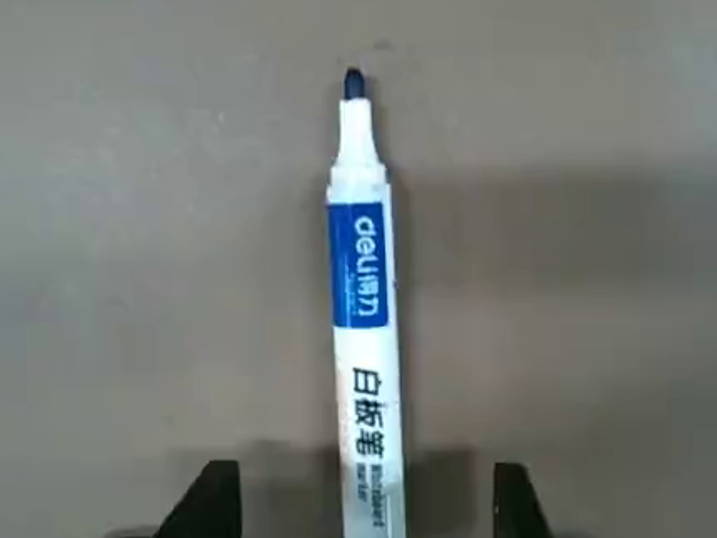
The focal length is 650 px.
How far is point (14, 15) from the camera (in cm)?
15.3
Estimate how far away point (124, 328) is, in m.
0.161
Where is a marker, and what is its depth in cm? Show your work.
Pixel: (357, 194)
Edges: (336, 358), (398, 355)
Apparent size = √((398 - 336)² + (358 - 355)²) = 62 px
True size ≈ 1.4 cm
Distance = focal length · true size / apparent size = 650 · 1.4 / 62 = 14.7 cm
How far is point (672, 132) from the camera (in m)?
0.153
